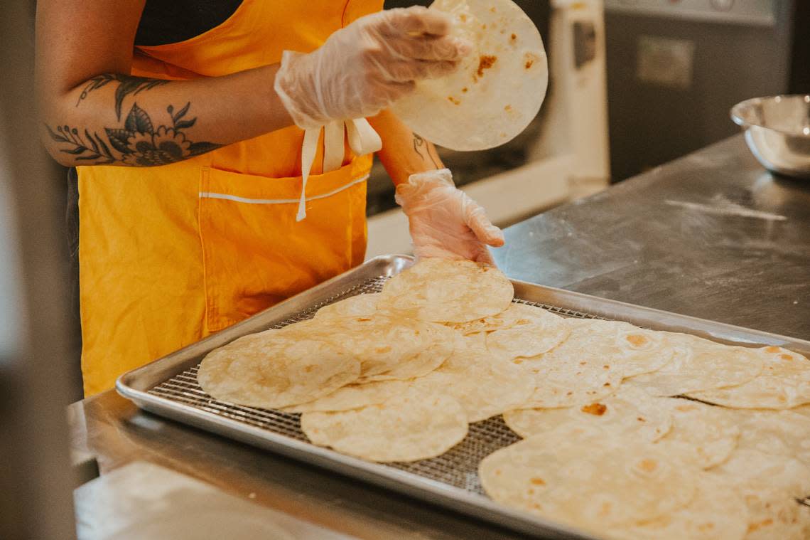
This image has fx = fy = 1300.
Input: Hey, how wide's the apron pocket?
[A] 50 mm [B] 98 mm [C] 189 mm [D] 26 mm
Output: [C] 189 mm
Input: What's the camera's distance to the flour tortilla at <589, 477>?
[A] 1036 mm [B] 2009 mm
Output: [A] 1036 mm
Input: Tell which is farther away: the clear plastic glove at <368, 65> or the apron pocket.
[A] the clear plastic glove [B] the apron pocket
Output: [B] the apron pocket
